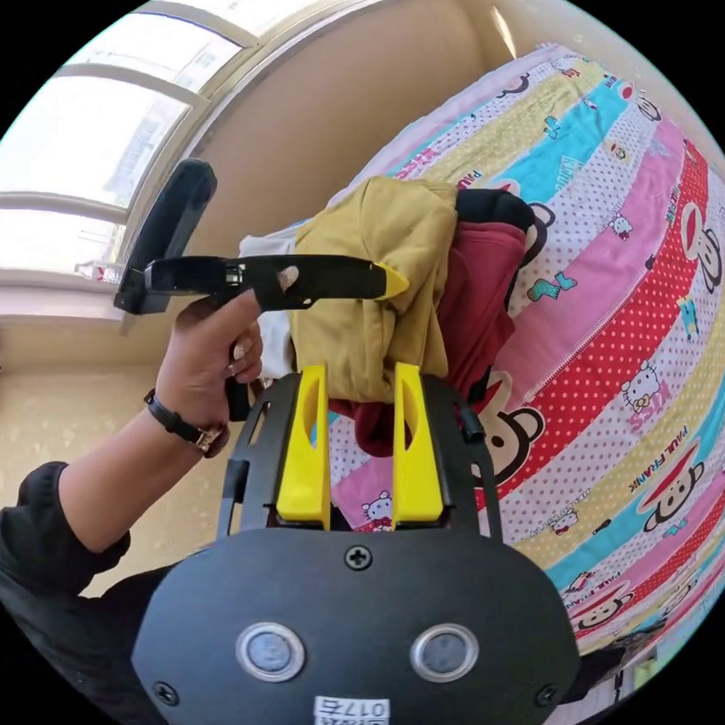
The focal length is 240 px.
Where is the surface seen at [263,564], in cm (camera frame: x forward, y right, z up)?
(3.9, -2.2, -4.6)

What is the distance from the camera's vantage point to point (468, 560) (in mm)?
40

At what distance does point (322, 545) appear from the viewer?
0.146 feet

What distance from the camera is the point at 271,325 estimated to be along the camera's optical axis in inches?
12.07

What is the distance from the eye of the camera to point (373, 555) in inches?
1.68

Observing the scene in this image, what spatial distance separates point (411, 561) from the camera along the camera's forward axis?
0.041 m

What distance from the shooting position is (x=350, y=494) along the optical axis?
9.22 inches

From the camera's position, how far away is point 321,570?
0.039 m

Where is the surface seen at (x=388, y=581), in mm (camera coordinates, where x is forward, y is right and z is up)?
(38, 6, -47)

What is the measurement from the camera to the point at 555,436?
0.139 m

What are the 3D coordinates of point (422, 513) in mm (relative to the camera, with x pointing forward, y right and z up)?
(58, 17, -42)

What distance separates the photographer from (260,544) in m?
0.043
